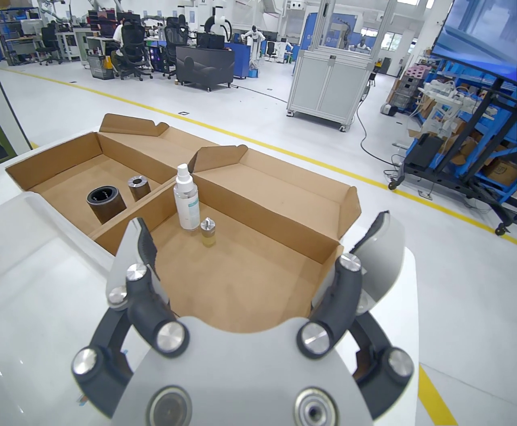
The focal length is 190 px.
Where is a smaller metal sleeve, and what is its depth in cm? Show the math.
Position in the image: (139, 186)
Edge pixels: (130, 190), (148, 183)
Size in pixels = √((148 - 130)² + (190 - 183)²) = 19 px
Actual size ≈ 3.7 cm
Depth = focal length × actual size / size in pixels = 190 × 3.7 / 19 = 37.0 cm
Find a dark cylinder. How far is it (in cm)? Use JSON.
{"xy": [104, 203], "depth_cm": 31.9}
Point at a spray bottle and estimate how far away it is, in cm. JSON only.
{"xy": [185, 202], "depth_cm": 33.6}
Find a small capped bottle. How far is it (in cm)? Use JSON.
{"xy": [208, 234], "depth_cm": 34.3}
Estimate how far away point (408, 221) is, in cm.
137.7
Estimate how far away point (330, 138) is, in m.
2.402
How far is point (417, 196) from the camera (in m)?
1.628
